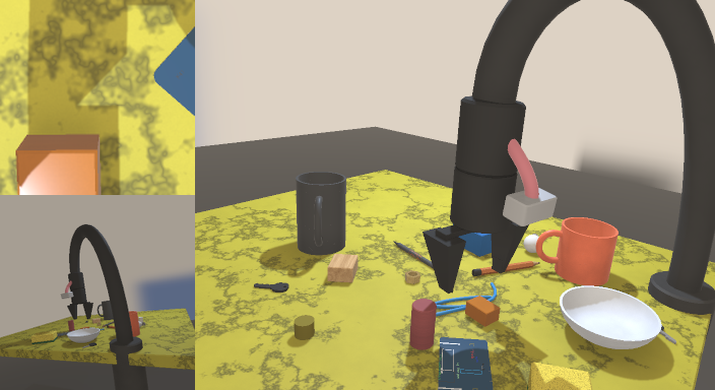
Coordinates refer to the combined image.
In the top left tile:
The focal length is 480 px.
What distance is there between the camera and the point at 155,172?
0.535 ft

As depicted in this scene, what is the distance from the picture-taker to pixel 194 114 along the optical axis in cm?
15.8

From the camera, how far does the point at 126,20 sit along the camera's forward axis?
154 mm

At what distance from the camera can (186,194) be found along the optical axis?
164mm

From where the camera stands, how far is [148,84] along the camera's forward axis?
0.516 feet
